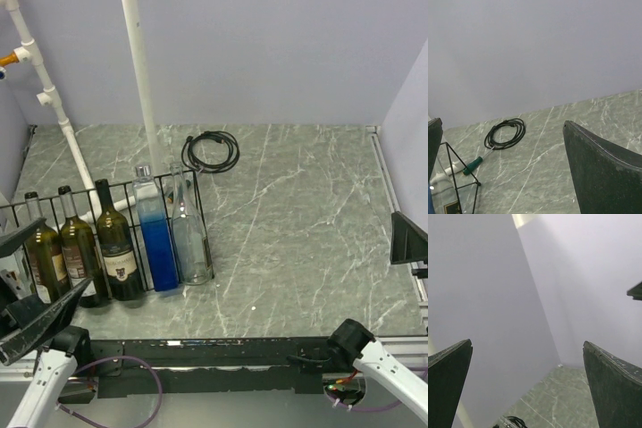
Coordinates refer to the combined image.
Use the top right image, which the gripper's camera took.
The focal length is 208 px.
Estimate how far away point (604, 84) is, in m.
0.80
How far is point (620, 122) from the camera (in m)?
0.68
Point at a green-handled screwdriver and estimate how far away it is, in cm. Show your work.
Pixel: (472, 165)
Edge pixels: (463, 174), (493, 146)
Size in pixels = √((493 − 463)² + (174 − 146)²) = 41 px
Real size ≈ 15.3 cm
Depth = focal length × real size ÷ size in pixels = 208 × 15.3 ÷ 41 = 77.6 cm
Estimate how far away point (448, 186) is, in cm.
59.3
